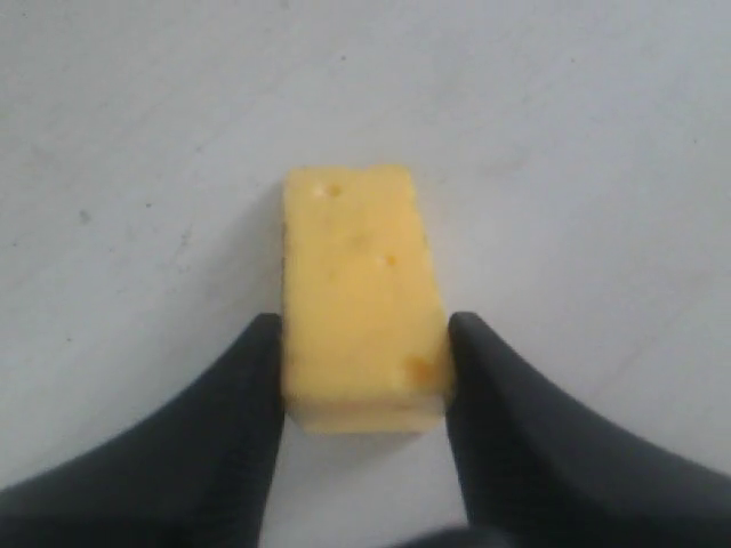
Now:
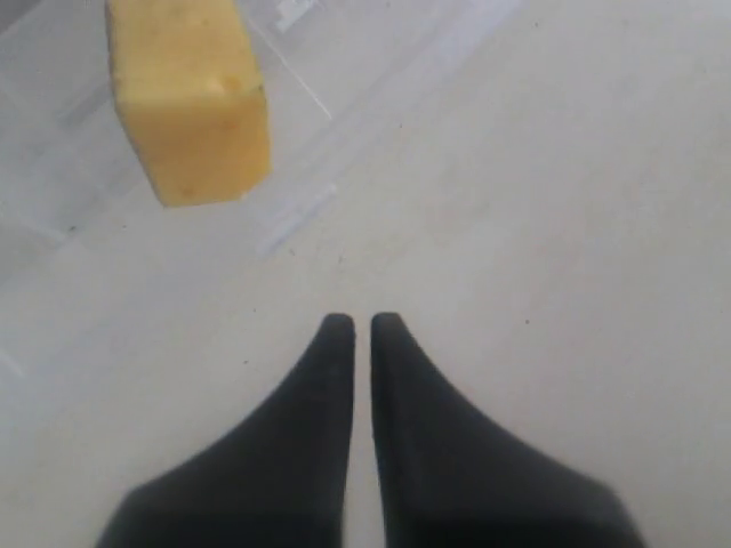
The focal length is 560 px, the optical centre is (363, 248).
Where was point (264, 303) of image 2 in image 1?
[23, 270]
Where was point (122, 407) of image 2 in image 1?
out of view
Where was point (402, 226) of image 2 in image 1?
[338, 140]
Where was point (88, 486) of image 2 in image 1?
out of view
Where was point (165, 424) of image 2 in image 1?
out of view
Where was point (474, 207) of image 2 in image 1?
[500, 113]
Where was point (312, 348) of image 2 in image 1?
on the gripper
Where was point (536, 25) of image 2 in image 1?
out of view
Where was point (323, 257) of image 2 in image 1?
[161, 188]
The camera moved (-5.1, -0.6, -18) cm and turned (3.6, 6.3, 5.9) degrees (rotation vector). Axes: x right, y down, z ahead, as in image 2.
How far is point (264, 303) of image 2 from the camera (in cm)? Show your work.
Same point in image 1: (23, 270)
Lens distortion: small
Without the rotation = (23, 270) rotated by (-3.6, -6.3, -5.9) degrees = (-64, 350)
Shift in x = -64 - 264 = -328 px
Pixels from centre = -64 - 363 = -427 px
Depth = (focal length * move right - pixels from centre * move ahead) / shift = (560 * (-5.1) - (-427) * (-18)) / (-328) = (-2856 - 7686) / (-328) = -10542 / (-328) = 32.1 cm
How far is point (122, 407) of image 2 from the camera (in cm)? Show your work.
Same point in image 1: out of view, so can't triangulate
Depth: about 30.7 cm
